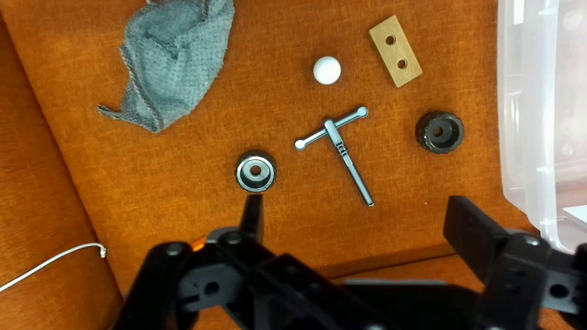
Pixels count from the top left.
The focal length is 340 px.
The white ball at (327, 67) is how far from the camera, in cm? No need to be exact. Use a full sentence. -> The z-distance from the camera to the white ball at (327, 67) is 44 cm.
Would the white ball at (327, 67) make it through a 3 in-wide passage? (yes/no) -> yes
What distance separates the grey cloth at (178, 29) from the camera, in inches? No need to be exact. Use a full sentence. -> From the viewpoint of this photo, the grey cloth at (178, 29) is 17 in away.
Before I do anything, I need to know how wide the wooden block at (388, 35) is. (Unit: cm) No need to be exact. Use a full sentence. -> The breadth of the wooden block at (388, 35) is about 4 cm.
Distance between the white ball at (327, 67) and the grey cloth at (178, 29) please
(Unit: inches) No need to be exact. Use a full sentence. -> The distance of the white ball at (327, 67) from the grey cloth at (178, 29) is about 8 in.
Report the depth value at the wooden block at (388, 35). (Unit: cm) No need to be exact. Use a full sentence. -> Relative to the camera, the wooden block at (388, 35) sits at a depth of 45 cm.
